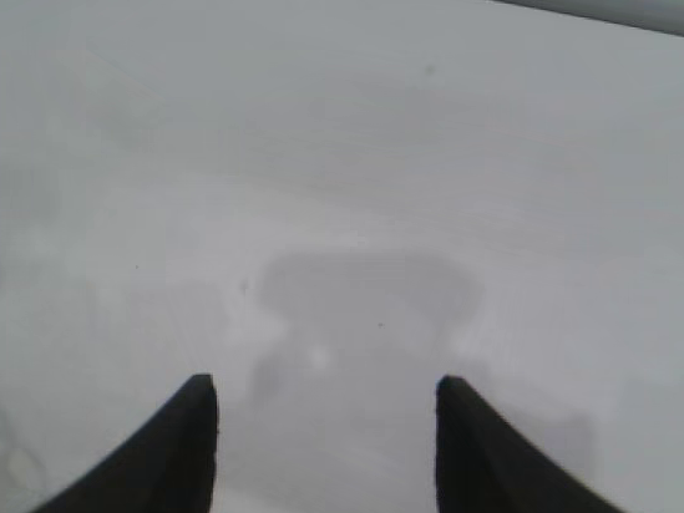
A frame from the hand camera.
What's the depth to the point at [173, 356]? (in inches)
Around 11.1 in.

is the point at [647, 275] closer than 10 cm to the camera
no

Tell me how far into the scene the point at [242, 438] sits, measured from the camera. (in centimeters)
Looks like 27.3 cm.

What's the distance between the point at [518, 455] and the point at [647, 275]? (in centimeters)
Roughly 22.2 cm in a straight line.

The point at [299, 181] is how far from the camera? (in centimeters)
About 30.4 cm.

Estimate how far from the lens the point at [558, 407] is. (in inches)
Estimated at 10.7 in.

